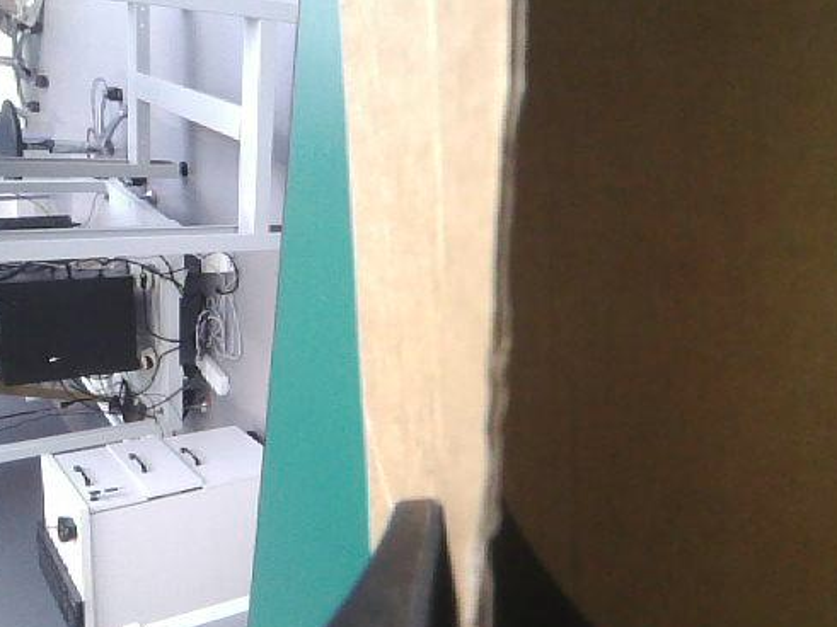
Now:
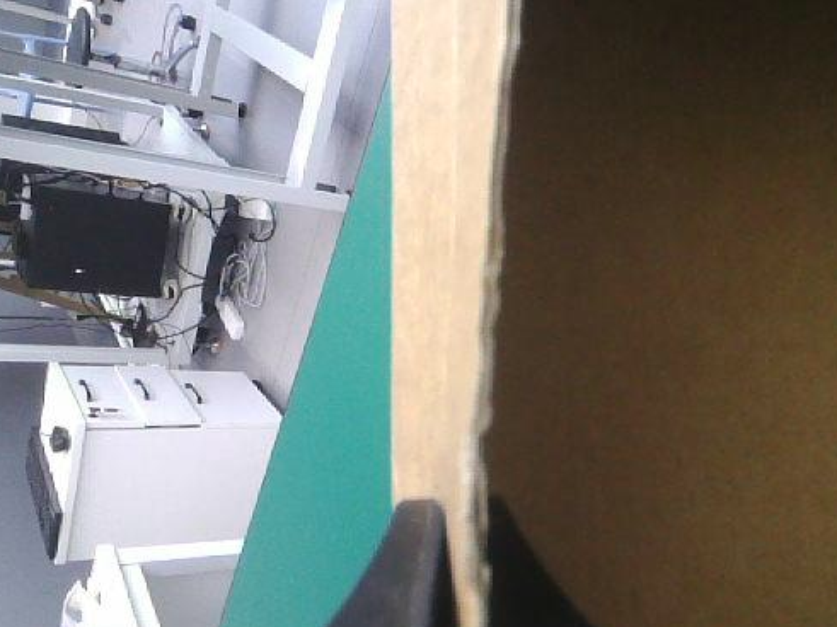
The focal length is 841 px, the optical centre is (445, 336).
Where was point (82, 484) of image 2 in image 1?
[97, 569]
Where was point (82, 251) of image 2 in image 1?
[53, 339]
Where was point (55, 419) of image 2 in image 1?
[58, 510]
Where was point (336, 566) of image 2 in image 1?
[338, 600]
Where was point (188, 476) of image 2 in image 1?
[201, 539]
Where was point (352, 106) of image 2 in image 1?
[284, 142]
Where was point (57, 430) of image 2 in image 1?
[61, 520]
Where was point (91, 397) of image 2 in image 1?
[89, 481]
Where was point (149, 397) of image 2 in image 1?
[146, 469]
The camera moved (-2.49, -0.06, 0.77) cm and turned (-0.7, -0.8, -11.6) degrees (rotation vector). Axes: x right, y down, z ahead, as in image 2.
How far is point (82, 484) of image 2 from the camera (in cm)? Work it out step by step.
In image 1: (97, 569)
Lens distortion: small
Corrected for the turn = (97, 569) rotated by (0.7, 0.8, 11.6) degrees = (73, 484)
Parallax in x = 73 - 82 = -9 px, too small to triangulate
Estimated depth ≈ 231.5 cm
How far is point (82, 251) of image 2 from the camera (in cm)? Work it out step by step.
In image 1: (53, 339)
Lens distortion: small
Corrected for the turn = (53, 339) rotated by (0.7, 0.8, 11.6) degrees = (75, 252)
Parallax in x = 75 - 82 = -7 px, too small to triangulate
Estimated depth ≈ 304.8 cm
